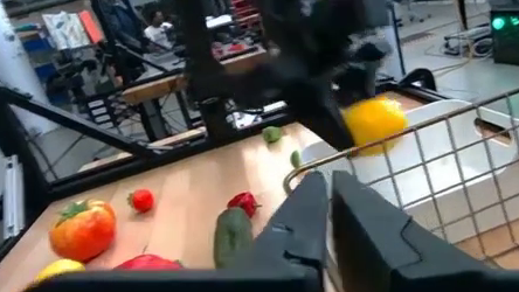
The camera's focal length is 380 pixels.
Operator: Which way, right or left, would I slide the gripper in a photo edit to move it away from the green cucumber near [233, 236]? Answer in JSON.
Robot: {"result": "right"}
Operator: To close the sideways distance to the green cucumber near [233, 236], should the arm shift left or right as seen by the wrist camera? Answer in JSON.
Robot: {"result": "left"}
